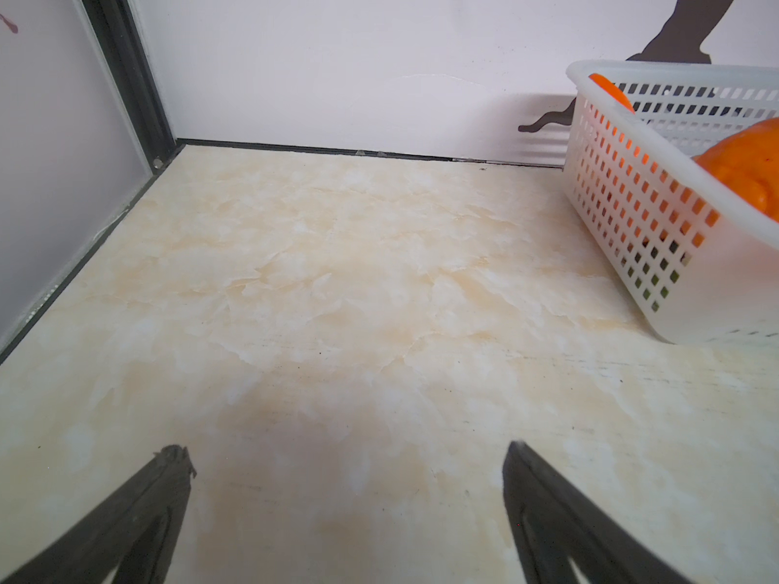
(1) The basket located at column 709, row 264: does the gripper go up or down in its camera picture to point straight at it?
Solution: Up
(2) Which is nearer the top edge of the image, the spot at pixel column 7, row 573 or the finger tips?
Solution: The finger tips
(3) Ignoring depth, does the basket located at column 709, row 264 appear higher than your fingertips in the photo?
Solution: Yes
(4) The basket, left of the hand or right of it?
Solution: Right
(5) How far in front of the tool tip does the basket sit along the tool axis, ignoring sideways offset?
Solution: 100 mm
